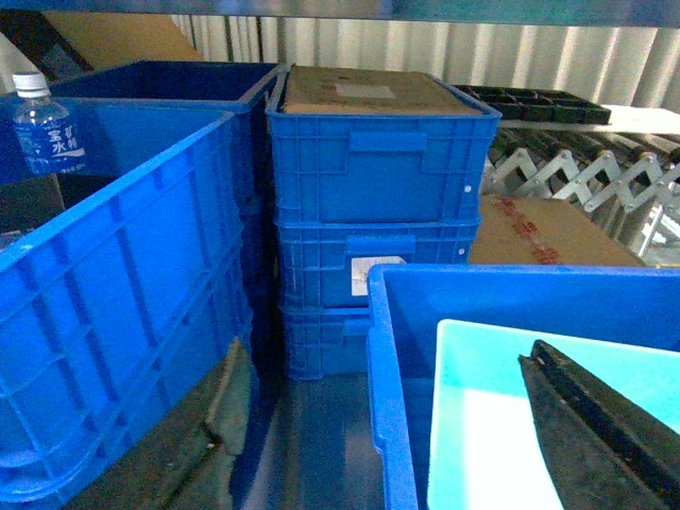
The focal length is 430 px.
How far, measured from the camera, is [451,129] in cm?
59.1

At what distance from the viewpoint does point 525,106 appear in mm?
1199

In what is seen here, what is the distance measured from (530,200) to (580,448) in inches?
43.66

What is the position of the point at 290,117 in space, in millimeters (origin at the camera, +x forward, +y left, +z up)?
(557, 78, 192)

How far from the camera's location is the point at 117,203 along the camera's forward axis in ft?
1.05

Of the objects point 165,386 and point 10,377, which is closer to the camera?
point 10,377

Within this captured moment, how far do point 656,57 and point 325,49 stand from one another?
4.057 feet

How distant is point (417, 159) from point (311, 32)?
3.984 ft

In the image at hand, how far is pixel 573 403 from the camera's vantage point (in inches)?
3.26

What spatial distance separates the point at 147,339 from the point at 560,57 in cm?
175.4

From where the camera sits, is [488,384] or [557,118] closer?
[488,384]

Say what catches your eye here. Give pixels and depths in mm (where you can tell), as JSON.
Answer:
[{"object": "water bottle", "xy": [44, 129]}, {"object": "turquoise box", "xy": [478, 424], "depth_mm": 515}, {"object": "deep blue box", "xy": [511, 296]}]

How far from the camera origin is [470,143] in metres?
0.61

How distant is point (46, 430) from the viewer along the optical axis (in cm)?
27.3

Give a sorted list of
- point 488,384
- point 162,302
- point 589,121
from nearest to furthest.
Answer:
point 162,302 → point 488,384 → point 589,121

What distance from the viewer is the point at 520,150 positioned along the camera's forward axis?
3.620 ft

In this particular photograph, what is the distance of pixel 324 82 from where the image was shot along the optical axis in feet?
2.54

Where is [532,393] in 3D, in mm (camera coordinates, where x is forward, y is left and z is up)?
(99, -42, -30)
